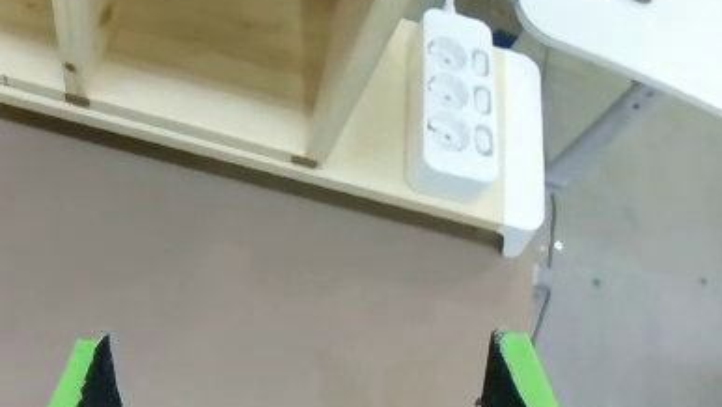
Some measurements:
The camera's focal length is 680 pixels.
the white power strip z-depth (centimeters): 57.9
the white power strip span across (centimeters): 7.6
